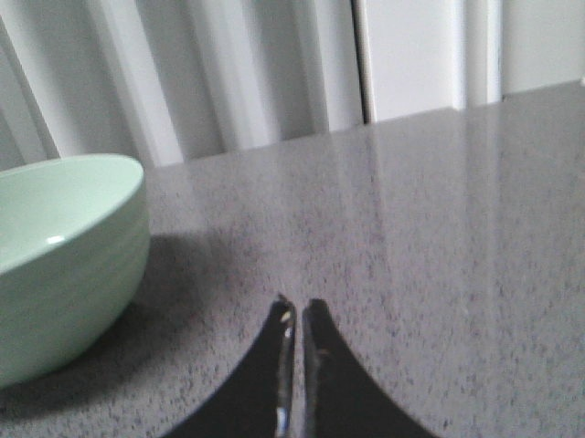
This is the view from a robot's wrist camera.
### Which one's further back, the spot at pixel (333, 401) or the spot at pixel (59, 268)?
The spot at pixel (59, 268)

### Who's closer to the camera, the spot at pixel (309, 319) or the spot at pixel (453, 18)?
The spot at pixel (309, 319)

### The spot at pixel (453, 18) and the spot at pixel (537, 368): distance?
50.1 centimetres

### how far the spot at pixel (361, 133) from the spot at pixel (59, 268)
46.1 centimetres

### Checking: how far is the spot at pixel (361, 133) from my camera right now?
61.3 centimetres

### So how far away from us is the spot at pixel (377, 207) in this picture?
40.4 centimetres

